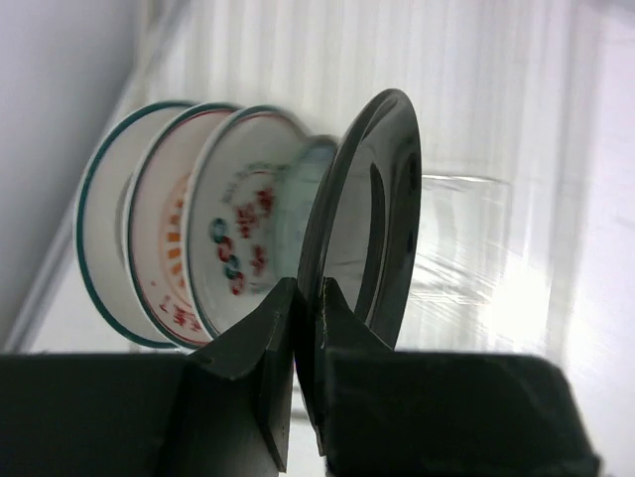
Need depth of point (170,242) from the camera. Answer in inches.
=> 9.8 in
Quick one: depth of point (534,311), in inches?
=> 14.3 in
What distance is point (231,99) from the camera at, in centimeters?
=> 38.0 cm
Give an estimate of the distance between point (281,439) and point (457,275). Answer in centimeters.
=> 30.5 cm
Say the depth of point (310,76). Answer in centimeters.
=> 37.2 cm
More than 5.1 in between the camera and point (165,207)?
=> yes
